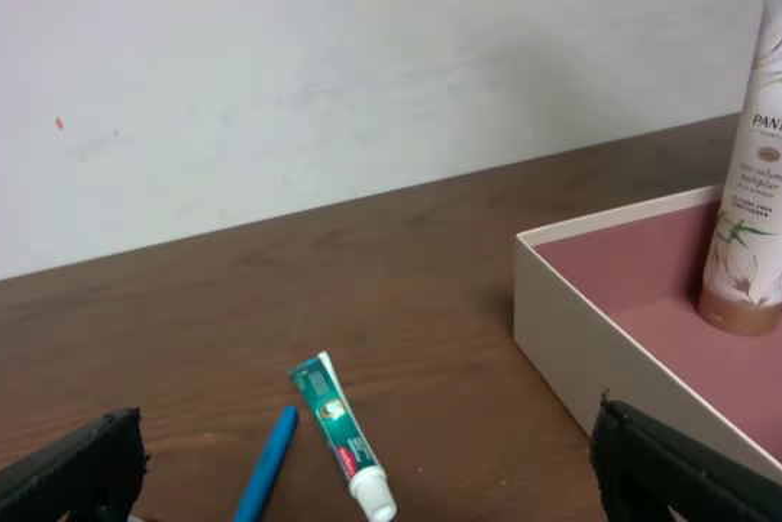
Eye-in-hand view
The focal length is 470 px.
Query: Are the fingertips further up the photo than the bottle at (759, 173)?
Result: No.
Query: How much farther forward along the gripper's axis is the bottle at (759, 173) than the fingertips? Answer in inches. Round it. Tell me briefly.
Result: Approximately 8 inches.
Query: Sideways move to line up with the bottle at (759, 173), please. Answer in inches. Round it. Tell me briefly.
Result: 9 inches right or so.
